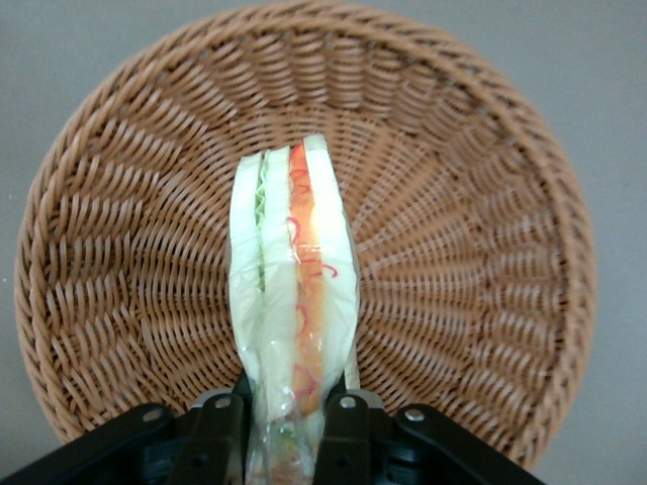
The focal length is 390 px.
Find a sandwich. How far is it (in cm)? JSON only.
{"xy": [292, 262], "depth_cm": 13.9}
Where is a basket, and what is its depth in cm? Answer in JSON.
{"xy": [121, 254], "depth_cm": 23.5}
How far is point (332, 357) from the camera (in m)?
0.132
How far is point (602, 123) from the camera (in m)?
0.249
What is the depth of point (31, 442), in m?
0.255
